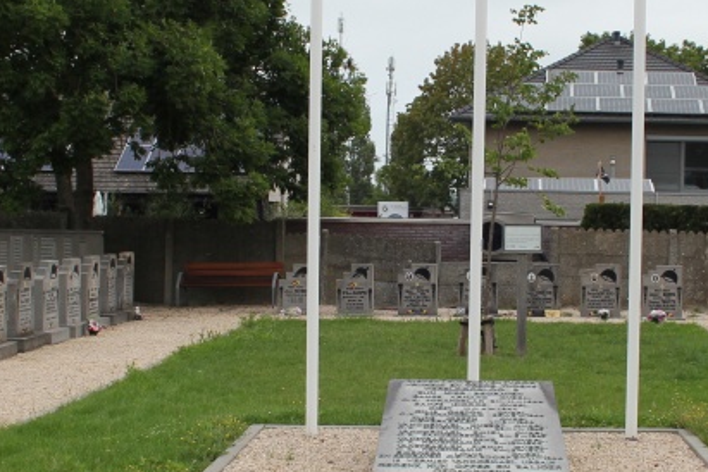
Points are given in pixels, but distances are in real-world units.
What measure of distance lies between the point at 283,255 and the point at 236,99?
4721 millimetres

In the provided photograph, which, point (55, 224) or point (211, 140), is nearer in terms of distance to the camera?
point (211, 140)

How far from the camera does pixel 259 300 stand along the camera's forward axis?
1076 inches

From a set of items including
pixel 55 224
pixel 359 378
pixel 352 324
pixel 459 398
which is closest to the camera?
pixel 459 398

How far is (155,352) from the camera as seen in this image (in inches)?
710

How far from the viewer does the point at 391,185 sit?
224 feet

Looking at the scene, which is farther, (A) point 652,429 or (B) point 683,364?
(B) point 683,364

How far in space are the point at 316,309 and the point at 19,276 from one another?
10597 millimetres

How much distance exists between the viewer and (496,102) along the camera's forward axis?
21362 mm

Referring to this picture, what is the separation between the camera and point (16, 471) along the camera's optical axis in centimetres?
904

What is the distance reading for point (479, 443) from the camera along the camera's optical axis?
8910 millimetres

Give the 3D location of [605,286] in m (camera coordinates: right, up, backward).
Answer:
(4.34, -0.88, -23.36)

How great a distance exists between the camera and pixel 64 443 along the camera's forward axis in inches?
401

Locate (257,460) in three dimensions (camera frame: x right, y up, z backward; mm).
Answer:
(-677, -1588, -9703)

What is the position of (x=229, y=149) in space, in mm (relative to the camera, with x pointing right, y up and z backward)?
(-2101, 1480, -23582)

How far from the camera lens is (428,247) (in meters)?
27.7

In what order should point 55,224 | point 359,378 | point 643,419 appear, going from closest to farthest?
point 643,419
point 359,378
point 55,224

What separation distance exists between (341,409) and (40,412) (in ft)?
9.40

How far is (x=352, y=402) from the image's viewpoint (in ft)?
40.4

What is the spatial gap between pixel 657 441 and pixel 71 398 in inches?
233

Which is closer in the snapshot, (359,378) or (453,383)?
(453,383)

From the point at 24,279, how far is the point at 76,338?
4.95 feet

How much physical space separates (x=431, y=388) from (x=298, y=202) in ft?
70.2
